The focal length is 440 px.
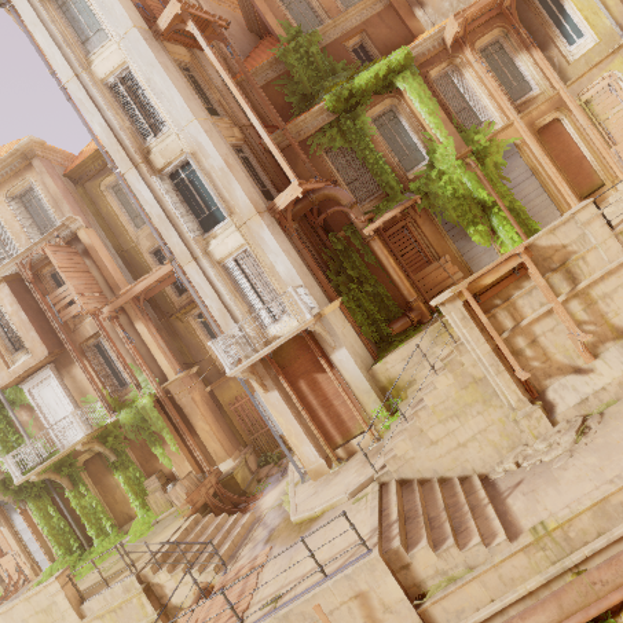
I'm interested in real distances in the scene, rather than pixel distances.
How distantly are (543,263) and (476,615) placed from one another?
8132 millimetres

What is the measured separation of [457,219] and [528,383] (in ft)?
23.1

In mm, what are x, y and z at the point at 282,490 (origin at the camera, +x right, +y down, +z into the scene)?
(-961, 6446, 16955)

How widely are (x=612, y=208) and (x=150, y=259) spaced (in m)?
19.6

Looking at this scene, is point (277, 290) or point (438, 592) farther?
point (277, 290)

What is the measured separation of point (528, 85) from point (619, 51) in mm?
3178

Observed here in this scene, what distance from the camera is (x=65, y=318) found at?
67.9 ft

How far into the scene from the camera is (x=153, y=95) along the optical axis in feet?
49.3

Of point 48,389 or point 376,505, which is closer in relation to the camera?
point 376,505

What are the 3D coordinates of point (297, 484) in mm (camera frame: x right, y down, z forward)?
(-387, 5890, 15920)

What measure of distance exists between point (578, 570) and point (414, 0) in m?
20.7

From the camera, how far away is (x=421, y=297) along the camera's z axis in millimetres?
15622

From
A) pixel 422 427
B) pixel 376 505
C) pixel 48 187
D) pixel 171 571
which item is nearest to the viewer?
pixel 376 505

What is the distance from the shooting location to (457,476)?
11.9 meters

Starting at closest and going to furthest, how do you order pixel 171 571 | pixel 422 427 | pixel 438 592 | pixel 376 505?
1. pixel 438 592
2. pixel 376 505
3. pixel 422 427
4. pixel 171 571

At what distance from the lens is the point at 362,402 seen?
1443 cm

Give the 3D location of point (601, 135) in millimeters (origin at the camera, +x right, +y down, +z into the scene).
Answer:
(11296, -6845, 15614)

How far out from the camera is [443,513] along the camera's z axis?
1027 cm

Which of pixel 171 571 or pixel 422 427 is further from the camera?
pixel 171 571

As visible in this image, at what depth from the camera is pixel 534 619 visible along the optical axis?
8212 mm

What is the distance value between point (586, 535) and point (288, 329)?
9.80 m

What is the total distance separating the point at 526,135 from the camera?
15.7 m

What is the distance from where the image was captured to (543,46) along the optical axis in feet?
51.4
